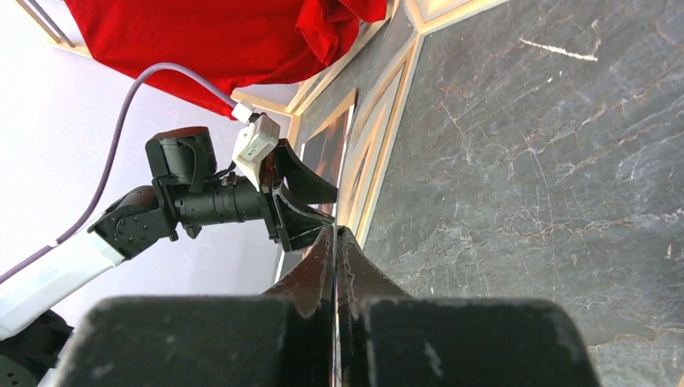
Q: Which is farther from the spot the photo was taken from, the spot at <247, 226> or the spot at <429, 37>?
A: I'd go with the spot at <247, 226>.
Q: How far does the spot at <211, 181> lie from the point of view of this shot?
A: It's roughly 41.4 centimeters from the lens.
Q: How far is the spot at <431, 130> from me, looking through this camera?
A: 32.9 centimeters or so.
